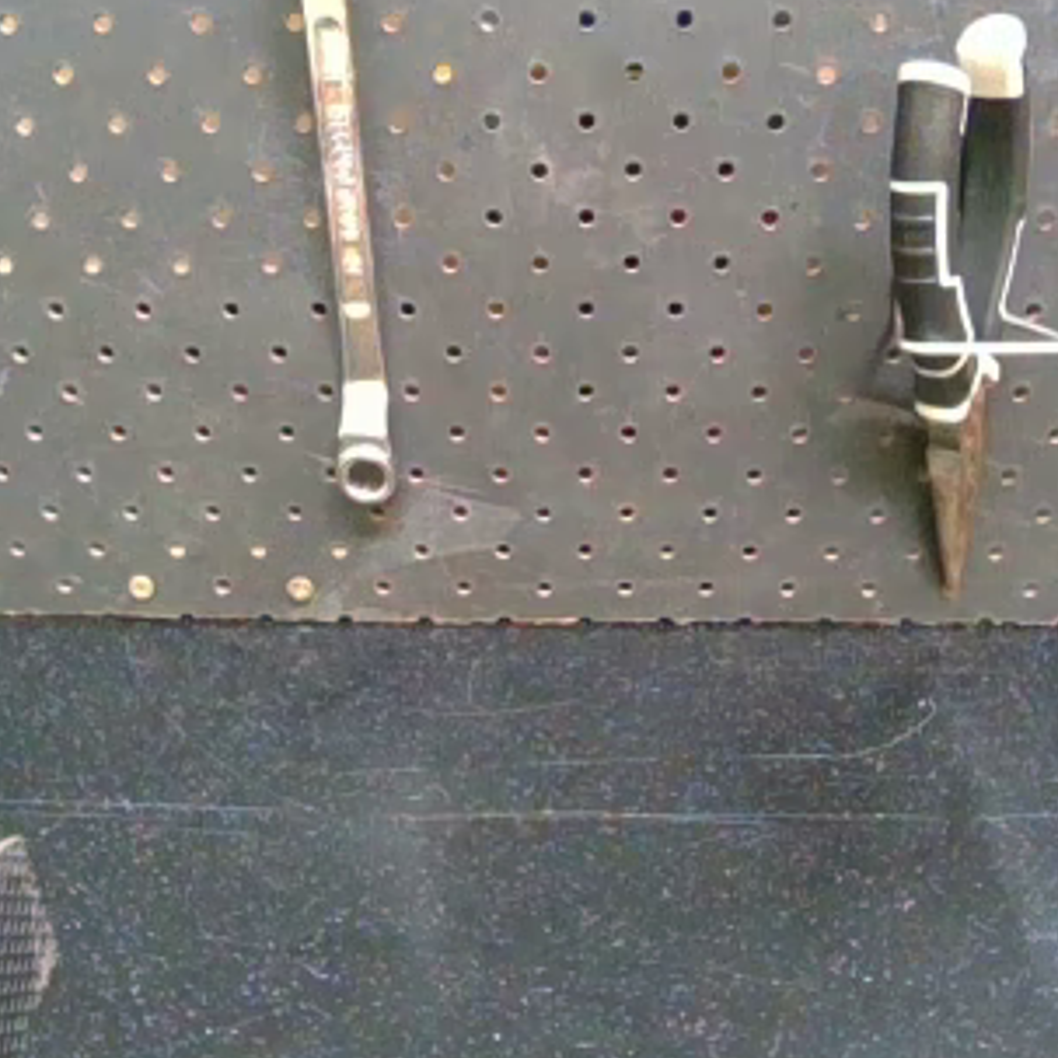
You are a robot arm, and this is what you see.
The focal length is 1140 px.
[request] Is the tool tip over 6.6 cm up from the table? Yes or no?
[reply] yes
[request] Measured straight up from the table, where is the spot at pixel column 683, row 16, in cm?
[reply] Its height is 18 cm.
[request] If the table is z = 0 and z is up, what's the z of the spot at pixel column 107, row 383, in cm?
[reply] Its height is 8 cm.
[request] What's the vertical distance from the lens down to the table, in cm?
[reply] It's 23 cm up.
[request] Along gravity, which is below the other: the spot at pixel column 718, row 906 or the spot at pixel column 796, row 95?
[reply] The spot at pixel column 718, row 906 is lower.
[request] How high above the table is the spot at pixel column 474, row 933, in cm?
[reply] Its height is 0 cm.
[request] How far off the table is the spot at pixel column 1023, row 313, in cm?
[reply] Its height is 10 cm.
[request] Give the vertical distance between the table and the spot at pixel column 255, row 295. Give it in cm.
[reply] Its height is 11 cm.
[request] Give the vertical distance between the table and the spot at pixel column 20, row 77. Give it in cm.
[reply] It's 17 cm up.
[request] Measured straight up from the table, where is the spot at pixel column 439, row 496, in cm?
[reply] Its height is 4 cm.
